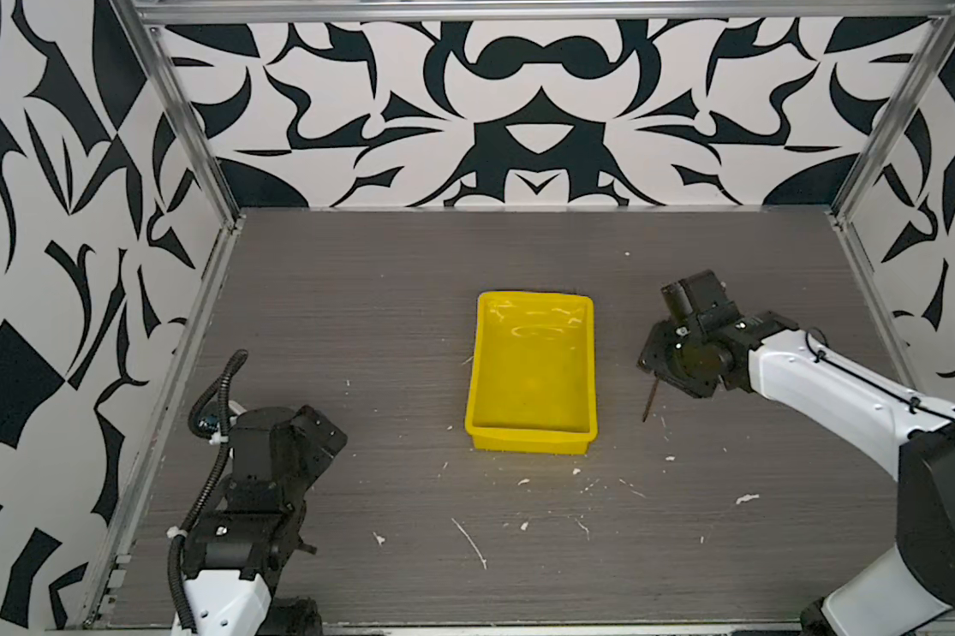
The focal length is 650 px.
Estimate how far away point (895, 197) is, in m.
1.128
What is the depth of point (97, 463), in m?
0.907
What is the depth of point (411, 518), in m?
0.872
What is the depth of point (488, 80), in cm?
108.0
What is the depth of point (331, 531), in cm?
86.4
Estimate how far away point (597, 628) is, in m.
0.783
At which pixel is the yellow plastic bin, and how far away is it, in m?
(530, 389), 0.992 m
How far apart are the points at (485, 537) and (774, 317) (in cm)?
46.8
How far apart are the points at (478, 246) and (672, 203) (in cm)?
39.2
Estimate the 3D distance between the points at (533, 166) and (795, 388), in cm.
72.7
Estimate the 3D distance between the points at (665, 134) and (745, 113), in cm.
13.9
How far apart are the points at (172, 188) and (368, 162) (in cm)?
33.2
